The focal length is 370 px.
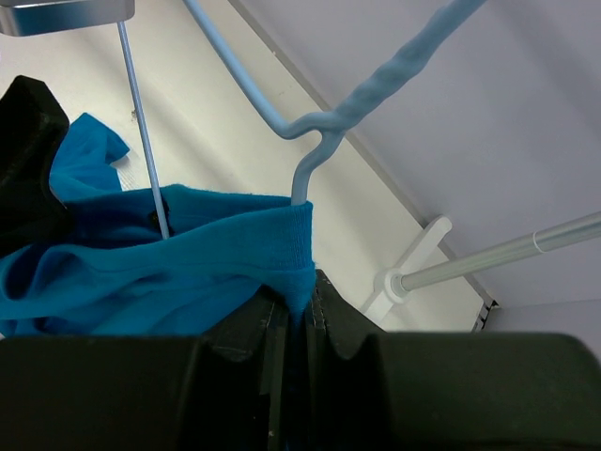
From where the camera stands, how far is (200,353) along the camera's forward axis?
0.038m

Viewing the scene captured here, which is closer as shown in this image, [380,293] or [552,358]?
[552,358]

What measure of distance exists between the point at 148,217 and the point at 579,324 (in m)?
0.674

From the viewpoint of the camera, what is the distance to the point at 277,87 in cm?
60.1

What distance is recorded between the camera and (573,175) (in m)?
0.497

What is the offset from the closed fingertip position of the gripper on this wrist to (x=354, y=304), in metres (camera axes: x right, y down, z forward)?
(0.086, 0.101, 0.406)

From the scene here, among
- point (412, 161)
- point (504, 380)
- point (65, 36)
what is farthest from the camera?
point (412, 161)

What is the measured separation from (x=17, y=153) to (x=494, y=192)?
61.0cm

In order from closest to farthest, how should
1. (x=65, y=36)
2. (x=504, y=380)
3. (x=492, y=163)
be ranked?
(x=504, y=380) < (x=65, y=36) < (x=492, y=163)

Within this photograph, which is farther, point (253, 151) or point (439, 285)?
point (439, 285)

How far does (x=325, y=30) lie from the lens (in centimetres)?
57.5

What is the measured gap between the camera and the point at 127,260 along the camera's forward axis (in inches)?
6.53

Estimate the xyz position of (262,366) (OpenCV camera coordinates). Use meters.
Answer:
(-0.007, 0.028, 0.071)

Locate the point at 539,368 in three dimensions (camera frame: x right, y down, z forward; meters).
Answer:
(0.020, 0.012, 0.030)

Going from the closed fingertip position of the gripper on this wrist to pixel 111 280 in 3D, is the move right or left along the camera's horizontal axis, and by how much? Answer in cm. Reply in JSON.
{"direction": "left", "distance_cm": 9.1}

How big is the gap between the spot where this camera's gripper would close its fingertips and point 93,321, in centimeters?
13.2

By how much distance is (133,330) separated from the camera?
0.183 metres

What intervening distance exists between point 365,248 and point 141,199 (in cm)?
45.1

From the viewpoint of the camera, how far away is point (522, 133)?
502mm

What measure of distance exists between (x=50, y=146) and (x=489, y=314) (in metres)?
0.779

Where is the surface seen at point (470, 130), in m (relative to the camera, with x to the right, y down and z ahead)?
(0.254, -0.138, 0.541)

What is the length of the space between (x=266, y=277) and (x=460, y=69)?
501mm

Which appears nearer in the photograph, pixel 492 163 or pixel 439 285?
pixel 492 163

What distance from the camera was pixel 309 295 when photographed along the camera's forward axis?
0.105 metres

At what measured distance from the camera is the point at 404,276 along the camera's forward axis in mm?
557

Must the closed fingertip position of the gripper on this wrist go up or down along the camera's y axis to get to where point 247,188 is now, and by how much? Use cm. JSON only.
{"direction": "up", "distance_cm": 7.1}

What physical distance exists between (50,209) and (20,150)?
6.3cm
